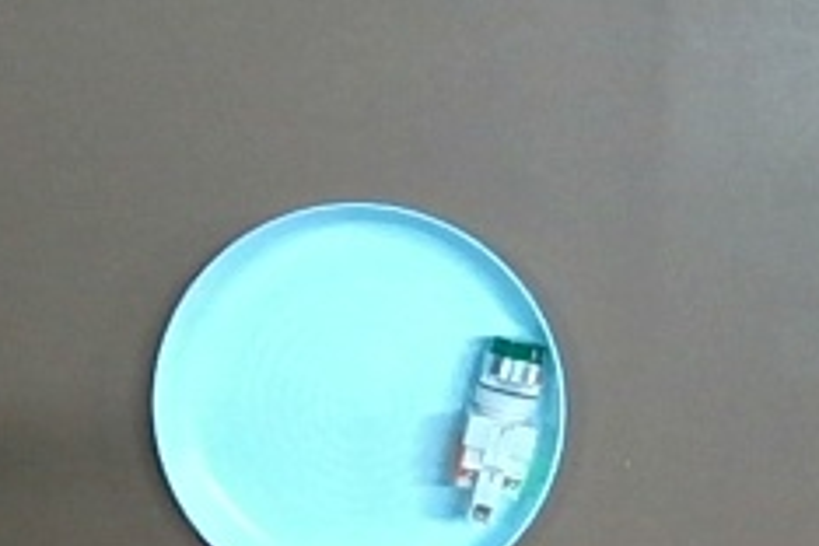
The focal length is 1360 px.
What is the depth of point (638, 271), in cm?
61.0
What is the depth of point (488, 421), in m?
0.592
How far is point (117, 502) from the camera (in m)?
0.637
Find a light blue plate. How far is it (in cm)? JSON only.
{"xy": [320, 348], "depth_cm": 61.7}
